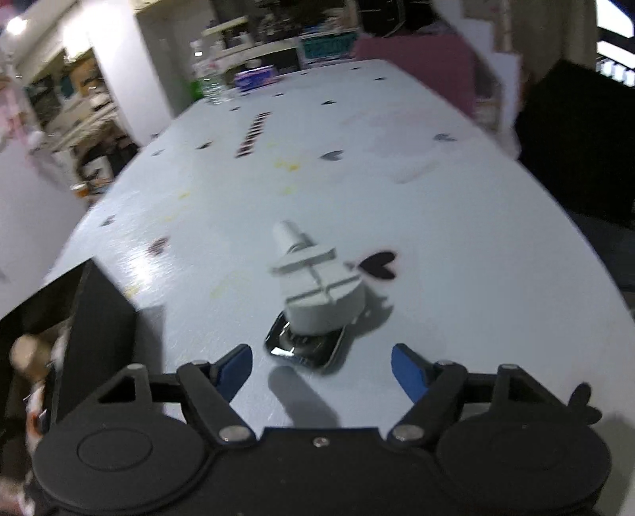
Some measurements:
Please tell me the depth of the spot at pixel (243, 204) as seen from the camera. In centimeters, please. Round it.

~30 centimeters

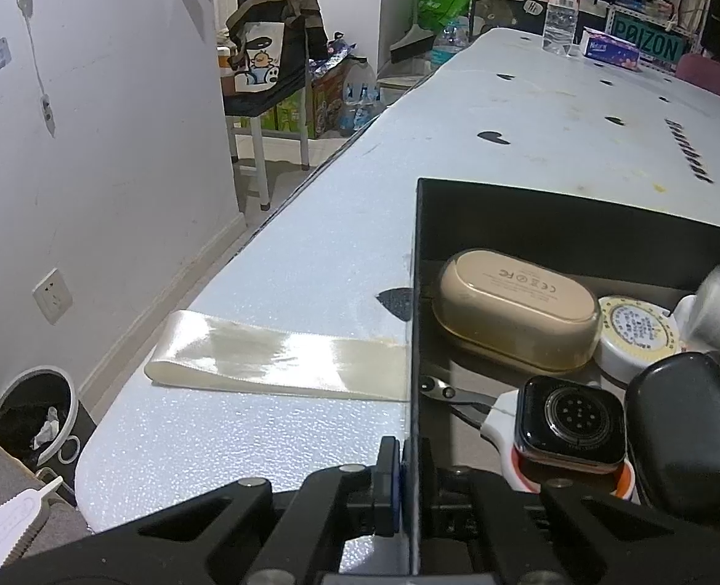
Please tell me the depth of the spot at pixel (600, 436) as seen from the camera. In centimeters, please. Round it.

~15 centimeters

